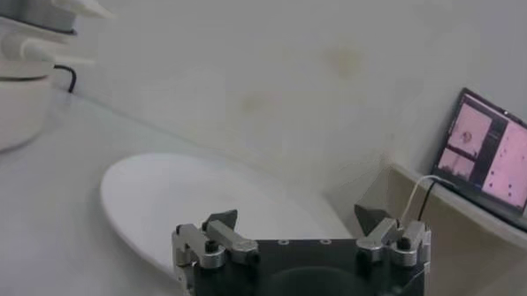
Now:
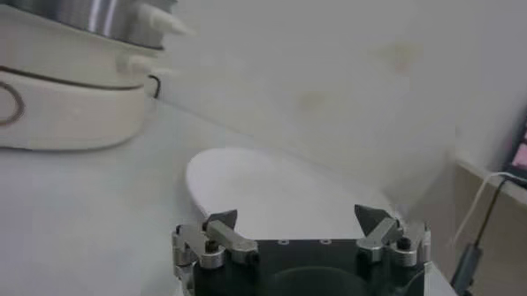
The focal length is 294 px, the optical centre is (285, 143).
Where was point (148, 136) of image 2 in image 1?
[55, 139]
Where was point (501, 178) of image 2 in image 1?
[431, 180]
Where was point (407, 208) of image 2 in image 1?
[345, 212]
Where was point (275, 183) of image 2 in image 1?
[212, 191]
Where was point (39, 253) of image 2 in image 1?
out of view
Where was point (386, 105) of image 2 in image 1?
[327, 110]
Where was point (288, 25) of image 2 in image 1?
[228, 22]
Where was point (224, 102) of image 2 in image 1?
[155, 101]
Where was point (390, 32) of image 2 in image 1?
[331, 37]
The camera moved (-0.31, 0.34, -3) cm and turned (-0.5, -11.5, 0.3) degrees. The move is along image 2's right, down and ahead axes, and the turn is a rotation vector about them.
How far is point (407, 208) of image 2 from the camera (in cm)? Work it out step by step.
Match in image 1: (345, 212)
Lens distortion: small
With the camera's turn undone = (345, 212) rotated by (0.5, 11.5, -0.3) degrees = (410, 213)
Disparity in y = 213 - 208 = 5 px, too small to triangulate
Depth ~ 74.8 cm
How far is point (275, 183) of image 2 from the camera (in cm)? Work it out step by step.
Match in image 1: (212, 191)
Lens distortion: small
With the camera's turn undone = (212, 191) rotated by (0.5, 11.5, -0.3) degrees = (273, 187)
Disparity in y = 187 - 183 = 4 px, too small to triangulate
Depth ~ 51.0 cm
